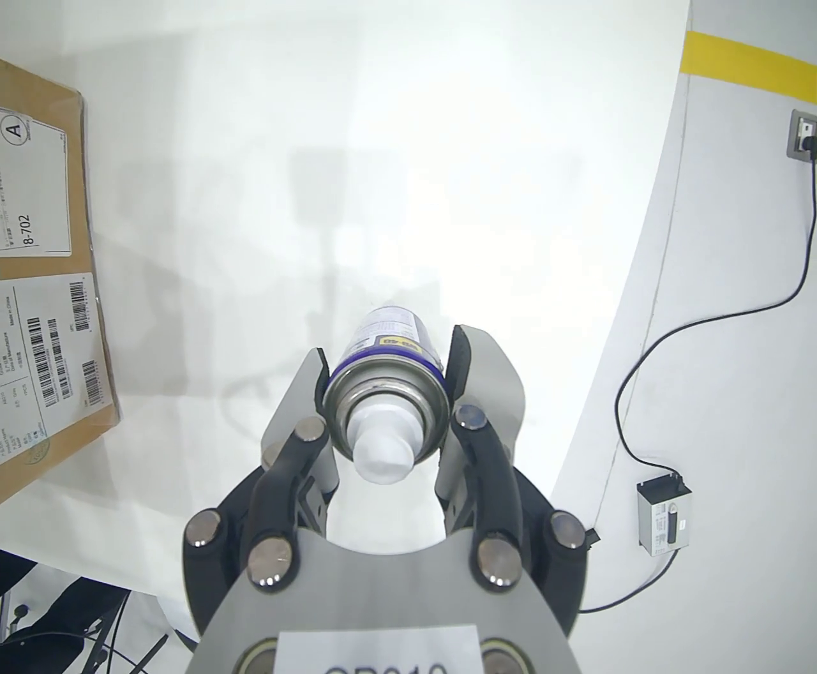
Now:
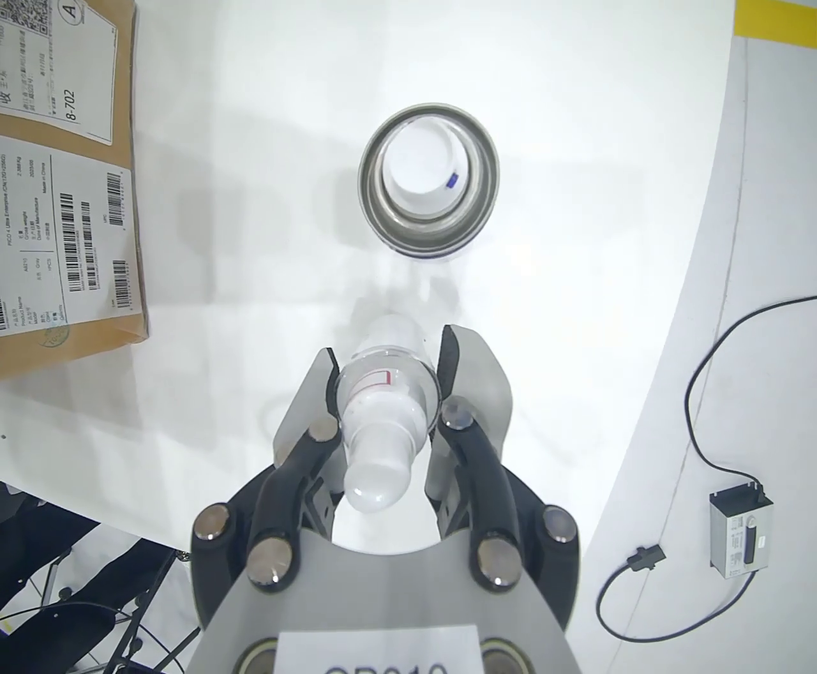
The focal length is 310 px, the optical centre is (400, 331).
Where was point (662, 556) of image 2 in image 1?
[597, 538]
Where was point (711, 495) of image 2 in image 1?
[638, 485]
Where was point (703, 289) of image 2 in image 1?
[633, 309]
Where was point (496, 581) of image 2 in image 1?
on the gripper
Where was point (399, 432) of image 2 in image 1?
moved
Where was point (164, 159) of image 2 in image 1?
[127, 264]
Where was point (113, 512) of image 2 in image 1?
[90, 566]
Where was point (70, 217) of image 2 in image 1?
[39, 338]
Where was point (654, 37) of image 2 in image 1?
[581, 187]
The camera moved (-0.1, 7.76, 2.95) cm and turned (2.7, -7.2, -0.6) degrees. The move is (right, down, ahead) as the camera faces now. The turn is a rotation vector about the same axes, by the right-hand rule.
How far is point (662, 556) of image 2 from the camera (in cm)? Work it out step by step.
Same point in image 1: (597, 538)
Lens distortion: too large to triangulate
Estimated depth ≈ 74.1 cm
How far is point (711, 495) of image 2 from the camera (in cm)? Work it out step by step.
Same point in image 1: (638, 485)
Lens distortion: too large to triangulate
Estimated depth ≈ 71.4 cm
